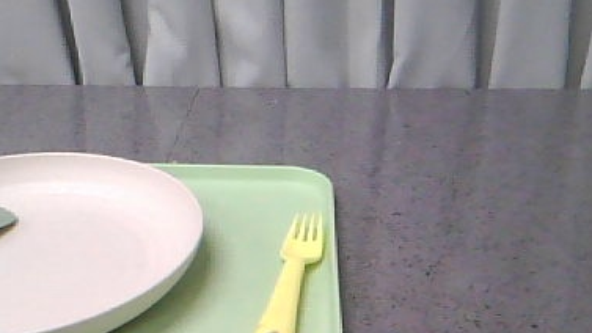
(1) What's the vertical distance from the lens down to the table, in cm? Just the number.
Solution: 24.3
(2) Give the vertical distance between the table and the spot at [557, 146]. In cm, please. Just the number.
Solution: 0.0
